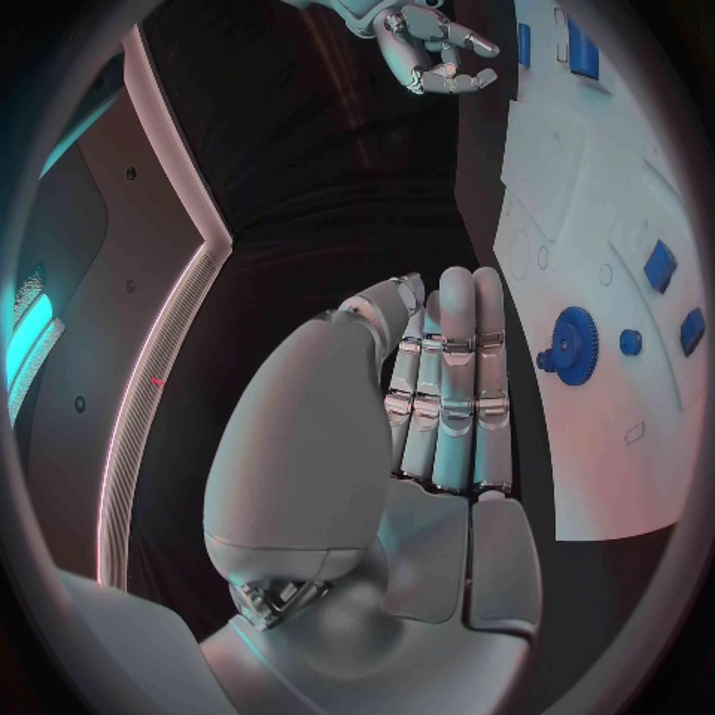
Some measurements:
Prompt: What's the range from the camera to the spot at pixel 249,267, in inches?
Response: Looks like 44.1 inches.

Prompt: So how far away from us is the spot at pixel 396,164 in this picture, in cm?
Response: The spot at pixel 396,164 sits about 81.5 centimeters away.

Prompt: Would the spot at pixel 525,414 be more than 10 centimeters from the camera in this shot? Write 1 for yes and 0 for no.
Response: 1

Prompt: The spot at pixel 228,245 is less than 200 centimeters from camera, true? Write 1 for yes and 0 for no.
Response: 1

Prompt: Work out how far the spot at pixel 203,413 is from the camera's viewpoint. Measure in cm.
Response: The spot at pixel 203,413 sits about 73.7 centimeters away.

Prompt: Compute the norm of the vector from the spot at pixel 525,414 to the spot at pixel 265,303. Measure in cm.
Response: Looks like 101.5 centimeters.

